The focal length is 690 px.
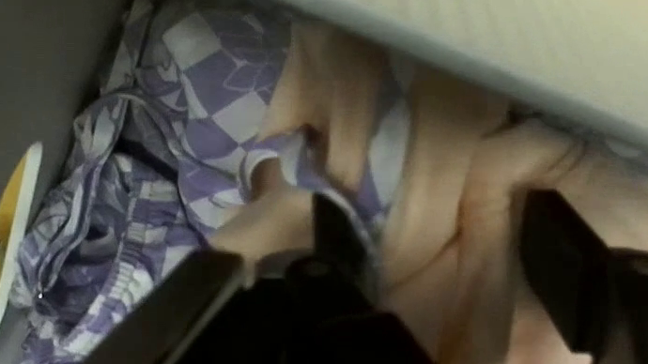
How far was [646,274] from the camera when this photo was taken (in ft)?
0.409

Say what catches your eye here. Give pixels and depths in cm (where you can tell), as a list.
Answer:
- peach cloth (434, 220): 16.5 cm
- purple-and-white checked cloth (234, 69)

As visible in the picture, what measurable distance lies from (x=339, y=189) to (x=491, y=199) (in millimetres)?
36

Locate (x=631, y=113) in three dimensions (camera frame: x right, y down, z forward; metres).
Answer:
(0.053, -0.012, 0.119)

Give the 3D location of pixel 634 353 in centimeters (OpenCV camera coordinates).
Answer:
(4.3, 2.4, 9.7)

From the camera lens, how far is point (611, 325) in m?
0.115

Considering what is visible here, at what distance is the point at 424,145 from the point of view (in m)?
0.164

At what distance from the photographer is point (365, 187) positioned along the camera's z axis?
0.543 feet

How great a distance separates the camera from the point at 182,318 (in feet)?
0.357

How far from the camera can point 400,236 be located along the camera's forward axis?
164 millimetres

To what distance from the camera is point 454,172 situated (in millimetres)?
166

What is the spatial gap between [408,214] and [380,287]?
0.061 feet

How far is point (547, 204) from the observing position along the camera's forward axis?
15.9 centimetres

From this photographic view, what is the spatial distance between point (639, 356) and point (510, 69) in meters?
0.048
